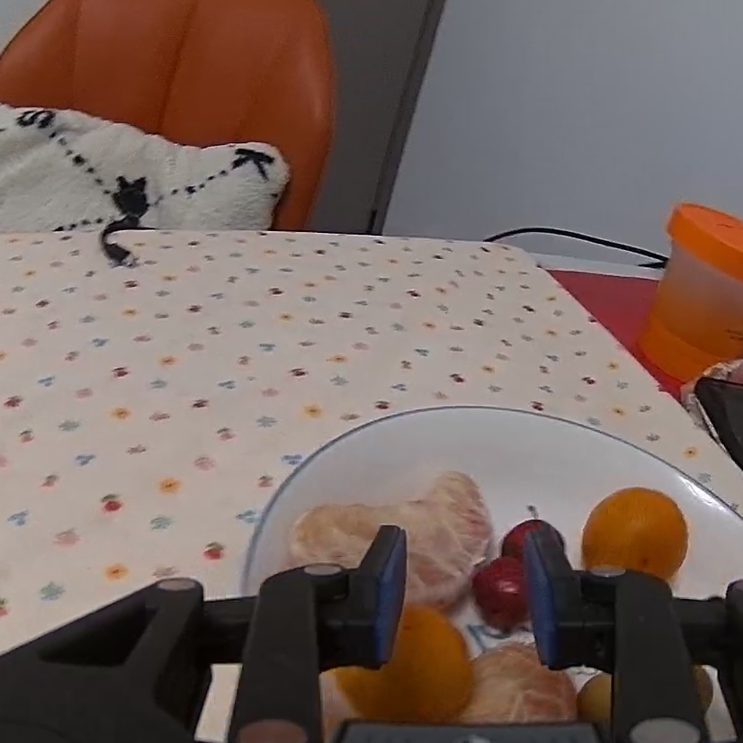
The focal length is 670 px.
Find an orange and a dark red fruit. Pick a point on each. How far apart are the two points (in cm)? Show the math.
Orange: pixel (638, 527), depth: about 24.2 cm
Dark red fruit: pixel (498, 584), depth: about 22.2 cm
Offset across the image: about 5.5 cm
Depth offset = 24.2 - 22.2 = 2.0 cm
Straight-line distance = sqrt(offset across the image^2 + depth offset^2) = sqrt(5.5^2 + 2.0^2) = 5.9 cm
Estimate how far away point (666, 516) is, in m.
0.24
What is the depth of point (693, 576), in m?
0.26
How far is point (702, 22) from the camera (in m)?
0.92
